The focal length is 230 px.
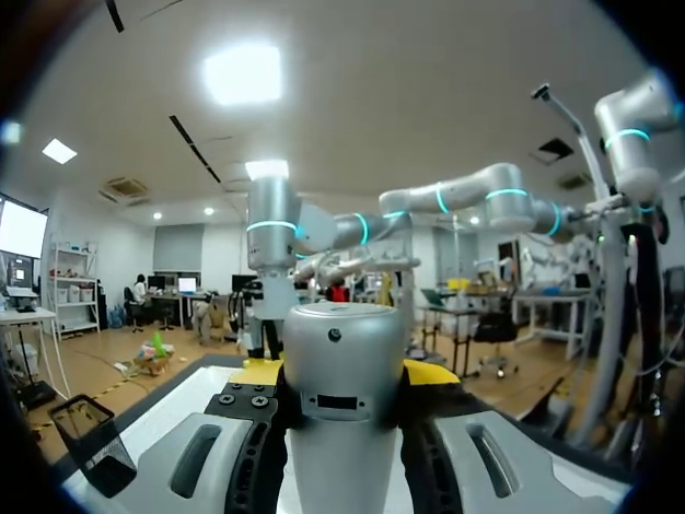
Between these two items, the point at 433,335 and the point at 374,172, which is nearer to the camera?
the point at 433,335

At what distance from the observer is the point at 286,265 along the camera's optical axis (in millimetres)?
420

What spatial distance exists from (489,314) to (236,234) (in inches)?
189.54

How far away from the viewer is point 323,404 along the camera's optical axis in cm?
7.0

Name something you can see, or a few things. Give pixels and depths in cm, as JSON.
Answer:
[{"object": "probe", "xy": [343, 363], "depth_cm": 7.1}]

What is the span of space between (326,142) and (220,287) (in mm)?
3667

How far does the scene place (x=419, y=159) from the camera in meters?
2.87

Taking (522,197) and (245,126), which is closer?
(522,197)

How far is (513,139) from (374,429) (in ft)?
10.65

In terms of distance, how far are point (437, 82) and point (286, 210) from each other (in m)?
2.00

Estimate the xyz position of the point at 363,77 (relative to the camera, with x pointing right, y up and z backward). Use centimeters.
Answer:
(16.8, 152.2, -151.8)

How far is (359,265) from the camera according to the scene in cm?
160.0

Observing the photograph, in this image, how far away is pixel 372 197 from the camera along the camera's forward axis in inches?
168.86

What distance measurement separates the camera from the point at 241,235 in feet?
15.44

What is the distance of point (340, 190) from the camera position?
4.01 metres

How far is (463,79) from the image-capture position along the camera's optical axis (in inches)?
53.30

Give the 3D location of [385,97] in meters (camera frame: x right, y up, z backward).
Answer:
(0.392, 1.493, -1.771)

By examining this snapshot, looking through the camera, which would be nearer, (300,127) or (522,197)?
(522,197)
